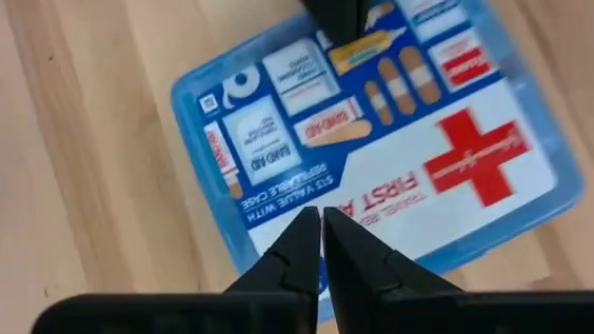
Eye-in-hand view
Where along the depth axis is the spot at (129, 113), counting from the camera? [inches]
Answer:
8.3 in from the camera.
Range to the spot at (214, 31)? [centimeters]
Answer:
Around 21.1 cm.
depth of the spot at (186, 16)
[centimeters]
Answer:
I'd say 21.3 cm.
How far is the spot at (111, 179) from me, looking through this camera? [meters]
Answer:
Roughly 0.207 m.
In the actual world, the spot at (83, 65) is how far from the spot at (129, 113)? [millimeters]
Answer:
45 mm or so.
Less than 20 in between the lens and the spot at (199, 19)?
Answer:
yes
